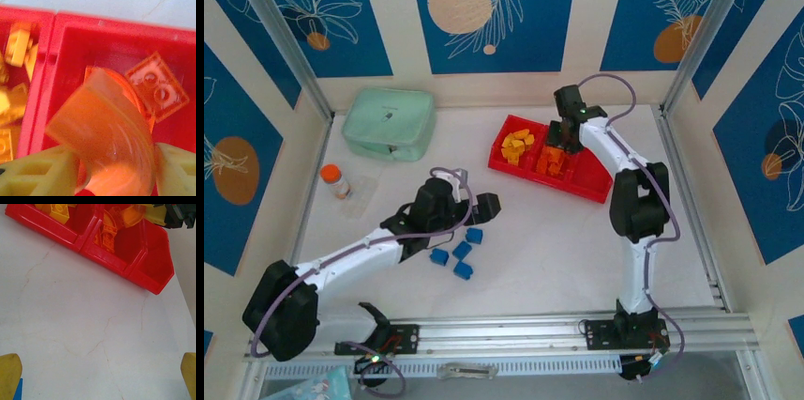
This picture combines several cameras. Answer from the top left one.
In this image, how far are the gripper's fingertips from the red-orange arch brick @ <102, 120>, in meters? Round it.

approximately 0.03 meters

